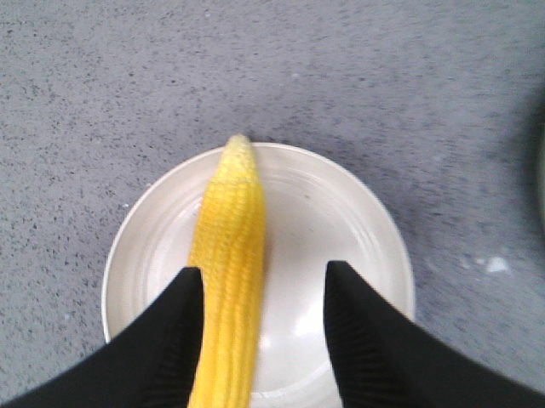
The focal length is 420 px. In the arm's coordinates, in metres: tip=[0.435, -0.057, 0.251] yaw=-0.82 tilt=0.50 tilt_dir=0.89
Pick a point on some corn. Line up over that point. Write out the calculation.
Corn: at (228, 256)
Where the gripper would land: (277, 263)
Error right in the picture ≈ -0.027 m
Error up in the picture ≈ 0.006 m
Picture right, in the arm's axes = (cos(yaw), sin(yaw)) = (cos(-0.82), sin(-0.82)) = (0.682, -0.731)
Picture up, in the arm's axes = (-sin(yaw), cos(yaw)) = (0.731, 0.682)
Move = error right × picture right + error up × picture up = -0.027 × (0.682, -0.731) + 0.006 × (0.731, 0.682) = (-0.014, 0.024) m
Goal = tip + move = (0.435, -0.057) + (-0.014, 0.024) = (0.421, -0.033) m
Length of the move = √((-0.014)² + 0.024²) = 0.028 m
Already lined up (within 0.02 m)? 0.028 ≥ 0.02, so no
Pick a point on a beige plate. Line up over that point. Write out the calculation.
Beige plate: at (340, 212)
Where the gripper would land: (277, 263)
Error right in the picture ≈ 0.041 m
Error up in the picture ≈ 0.034 m
Picture right, in the arm's axes = (cos(yaw), sin(yaw)) = (cos(-0.82), sin(-0.82)) = (0.682, -0.731)
Picture up, in the arm's axes = (-sin(yaw), cos(yaw)) = (0.731, 0.682)
Move = error right × picture right + error up × picture up = 0.041 × (0.682, -0.731) + 0.034 × (0.731, 0.682) = (0.053, -0.007) m
Goal = tip + move = (0.435, -0.057) + (0.053, -0.007) = (0.488, -0.064) m
Length of the move = √(0.053² + (-0.007)²) = 0.053 m
Already lined up (within 0.02 m)? 0.053 ≥ 0.02, so no
